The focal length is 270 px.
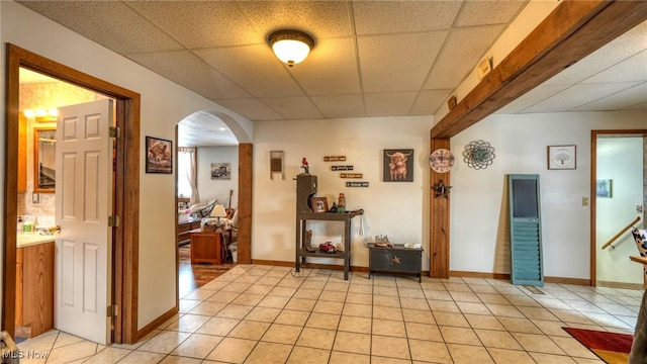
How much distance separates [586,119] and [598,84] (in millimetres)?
1312

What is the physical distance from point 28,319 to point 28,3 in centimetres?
249

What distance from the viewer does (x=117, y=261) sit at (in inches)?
90.0

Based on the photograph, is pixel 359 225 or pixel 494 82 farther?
pixel 359 225

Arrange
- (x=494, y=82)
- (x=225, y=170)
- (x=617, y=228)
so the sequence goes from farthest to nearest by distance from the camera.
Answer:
(x=225, y=170) → (x=617, y=228) → (x=494, y=82)

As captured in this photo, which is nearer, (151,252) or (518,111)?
(151,252)

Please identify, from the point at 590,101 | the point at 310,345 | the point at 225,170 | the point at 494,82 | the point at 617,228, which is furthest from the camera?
the point at 225,170

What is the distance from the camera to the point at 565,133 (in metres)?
3.74

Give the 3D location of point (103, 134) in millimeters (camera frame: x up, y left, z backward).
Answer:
(393, 1839, -2221)

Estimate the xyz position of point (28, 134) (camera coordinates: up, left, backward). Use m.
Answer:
(0.52, 3.29, -2.96)

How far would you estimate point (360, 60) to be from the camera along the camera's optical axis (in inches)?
87.8

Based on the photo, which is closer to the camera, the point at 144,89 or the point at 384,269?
the point at 144,89

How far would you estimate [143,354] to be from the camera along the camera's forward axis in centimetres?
213

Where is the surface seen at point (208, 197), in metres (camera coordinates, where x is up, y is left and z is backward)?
(-0.47, 3.41, -7.90)

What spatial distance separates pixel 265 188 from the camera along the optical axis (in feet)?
14.9

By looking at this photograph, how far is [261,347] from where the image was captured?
2225 mm

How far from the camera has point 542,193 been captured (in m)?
3.77

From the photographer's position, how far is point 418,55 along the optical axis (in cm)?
212

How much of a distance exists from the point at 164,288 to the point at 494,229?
169 inches

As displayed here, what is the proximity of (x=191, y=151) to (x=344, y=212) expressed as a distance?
19.7 feet

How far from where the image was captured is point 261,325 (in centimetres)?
257

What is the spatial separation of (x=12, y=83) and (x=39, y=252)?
1.65m

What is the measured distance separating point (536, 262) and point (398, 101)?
2.92 m
